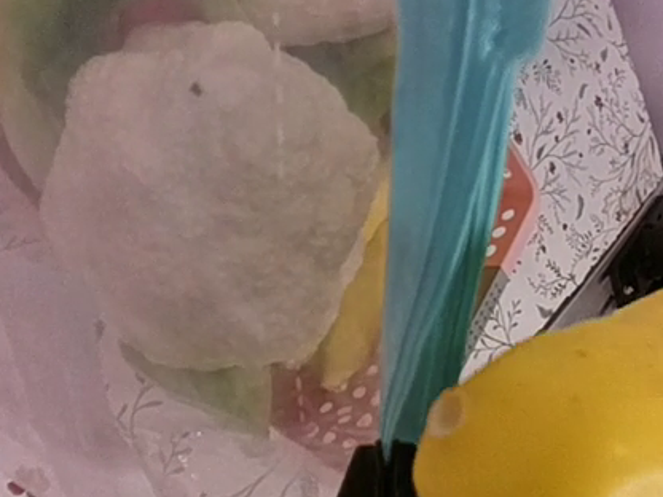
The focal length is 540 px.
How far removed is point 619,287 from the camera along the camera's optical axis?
1.746ft

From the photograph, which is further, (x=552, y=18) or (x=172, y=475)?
(x=552, y=18)

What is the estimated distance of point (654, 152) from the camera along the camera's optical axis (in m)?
0.63

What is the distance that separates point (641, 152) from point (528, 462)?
666mm

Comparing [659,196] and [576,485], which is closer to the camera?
[576,485]

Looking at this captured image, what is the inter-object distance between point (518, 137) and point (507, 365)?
40.6 cm

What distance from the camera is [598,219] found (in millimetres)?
515

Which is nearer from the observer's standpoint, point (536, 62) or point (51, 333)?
point (51, 333)

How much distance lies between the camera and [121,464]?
0.784 feet

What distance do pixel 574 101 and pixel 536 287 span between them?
0.679 ft

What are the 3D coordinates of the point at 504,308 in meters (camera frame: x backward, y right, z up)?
(-0.414, 0.136, -0.049)

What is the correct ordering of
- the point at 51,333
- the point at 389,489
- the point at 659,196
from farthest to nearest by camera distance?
the point at 659,196, the point at 51,333, the point at 389,489

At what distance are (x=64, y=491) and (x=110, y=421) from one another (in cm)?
4.7

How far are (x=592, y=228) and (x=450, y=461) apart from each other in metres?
0.50

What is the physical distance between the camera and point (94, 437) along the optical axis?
23.4 cm

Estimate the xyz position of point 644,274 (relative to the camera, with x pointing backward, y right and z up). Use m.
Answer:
(-0.553, 0.357, -0.038)

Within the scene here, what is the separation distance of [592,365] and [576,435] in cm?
1.1

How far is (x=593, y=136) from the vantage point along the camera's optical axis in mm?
521

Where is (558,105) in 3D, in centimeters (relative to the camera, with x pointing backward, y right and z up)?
(-48.2, 22.0, 13.6)

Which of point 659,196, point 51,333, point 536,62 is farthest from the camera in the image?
point 659,196

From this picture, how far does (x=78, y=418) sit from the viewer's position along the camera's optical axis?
23.0 cm

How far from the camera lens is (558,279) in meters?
0.46

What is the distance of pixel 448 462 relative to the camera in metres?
0.07
